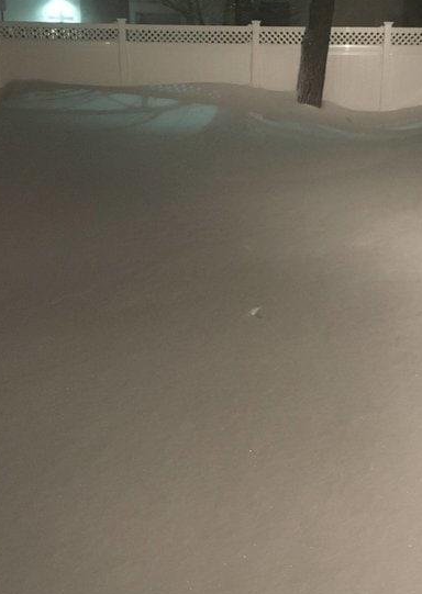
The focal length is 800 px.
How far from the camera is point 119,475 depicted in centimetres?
402

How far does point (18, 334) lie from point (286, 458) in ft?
8.09

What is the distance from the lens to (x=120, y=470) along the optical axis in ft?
13.3

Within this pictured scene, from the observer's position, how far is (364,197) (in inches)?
356

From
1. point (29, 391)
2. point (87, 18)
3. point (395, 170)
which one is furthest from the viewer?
point (87, 18)

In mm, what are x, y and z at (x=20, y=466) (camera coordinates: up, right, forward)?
(-868, -974, 4151)

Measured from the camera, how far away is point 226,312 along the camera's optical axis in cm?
591

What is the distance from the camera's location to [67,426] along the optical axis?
4.49 metres

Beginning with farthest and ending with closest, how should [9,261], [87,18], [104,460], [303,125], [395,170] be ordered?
[87,18] > [303,125] > [395,170] > [9,261] > [104,460]

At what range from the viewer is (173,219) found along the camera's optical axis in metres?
8.44

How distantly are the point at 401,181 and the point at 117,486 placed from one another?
669cm

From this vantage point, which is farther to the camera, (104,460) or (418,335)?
(418,335)

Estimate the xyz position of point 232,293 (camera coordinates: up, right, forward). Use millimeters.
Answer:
(25, 170, 6259)

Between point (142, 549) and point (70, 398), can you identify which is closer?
point (142, 549)

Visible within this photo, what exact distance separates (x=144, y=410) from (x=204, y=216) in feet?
13.7

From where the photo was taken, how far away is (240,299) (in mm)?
6141

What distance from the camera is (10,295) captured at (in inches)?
256

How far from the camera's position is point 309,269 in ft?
22.1

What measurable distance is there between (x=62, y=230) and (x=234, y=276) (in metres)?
2.41

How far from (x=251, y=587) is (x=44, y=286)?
13.0 feet

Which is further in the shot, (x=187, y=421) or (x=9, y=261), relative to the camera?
(x=9, y=261)

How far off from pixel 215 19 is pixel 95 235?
631 inches

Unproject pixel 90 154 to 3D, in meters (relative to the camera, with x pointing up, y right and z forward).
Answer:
(1.95, -1.64, 11.12)
